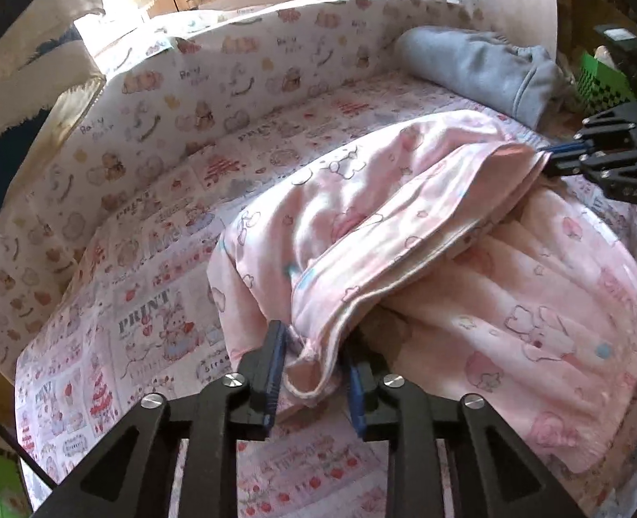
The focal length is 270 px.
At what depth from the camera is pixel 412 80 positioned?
0.343m

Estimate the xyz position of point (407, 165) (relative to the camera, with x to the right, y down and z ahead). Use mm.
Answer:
(56, -59, 158)

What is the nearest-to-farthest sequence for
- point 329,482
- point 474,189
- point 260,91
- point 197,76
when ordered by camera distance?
1. point 329,482
2. point 474,189
3. point 197,76
4. point 260,91

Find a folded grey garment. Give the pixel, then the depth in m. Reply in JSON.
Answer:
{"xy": [478, 66], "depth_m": 0.232}

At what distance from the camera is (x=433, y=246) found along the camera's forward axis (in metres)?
0.118

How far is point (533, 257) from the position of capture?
0.121m

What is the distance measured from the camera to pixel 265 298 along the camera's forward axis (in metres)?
0.126

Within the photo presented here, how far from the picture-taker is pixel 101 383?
0.137 metres

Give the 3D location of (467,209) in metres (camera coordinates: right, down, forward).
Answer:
(0.080, -0.026, 0.128)

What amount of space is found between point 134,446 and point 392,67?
20.59 inches

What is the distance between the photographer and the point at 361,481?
9.0 centimetres

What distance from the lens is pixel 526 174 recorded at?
0.142m

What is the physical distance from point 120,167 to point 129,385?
0.249 metres

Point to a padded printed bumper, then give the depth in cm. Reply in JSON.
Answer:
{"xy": [222, 66], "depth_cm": 23.9}

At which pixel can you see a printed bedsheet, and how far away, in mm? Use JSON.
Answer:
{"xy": [133, 318], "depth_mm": 165}

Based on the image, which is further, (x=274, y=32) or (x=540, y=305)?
(x=274, y=32)

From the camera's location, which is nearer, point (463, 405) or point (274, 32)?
point (463, 405)

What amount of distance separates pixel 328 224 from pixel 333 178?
0.032 metres

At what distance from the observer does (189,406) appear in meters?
0.067

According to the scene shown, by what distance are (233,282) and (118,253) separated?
166 millimetres
